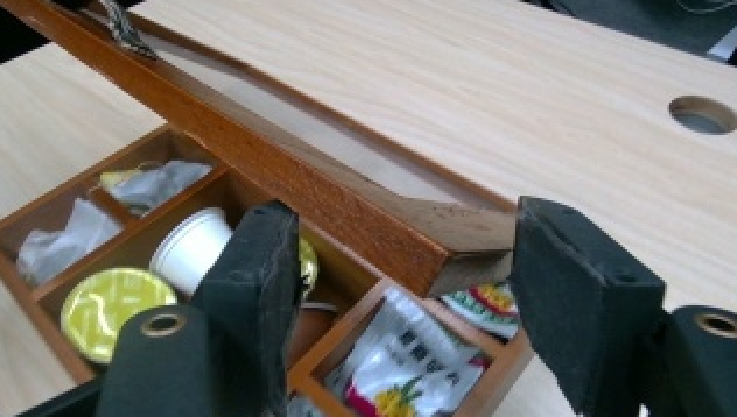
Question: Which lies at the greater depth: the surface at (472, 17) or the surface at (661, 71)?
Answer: surface at (472, 17)

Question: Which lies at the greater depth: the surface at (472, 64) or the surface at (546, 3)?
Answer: surface at (546, 3)

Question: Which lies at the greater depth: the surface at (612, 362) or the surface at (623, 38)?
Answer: surface at (623, 38)

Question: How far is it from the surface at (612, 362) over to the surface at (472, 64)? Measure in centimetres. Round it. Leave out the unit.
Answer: 42

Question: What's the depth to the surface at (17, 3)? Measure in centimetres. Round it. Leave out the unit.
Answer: 17

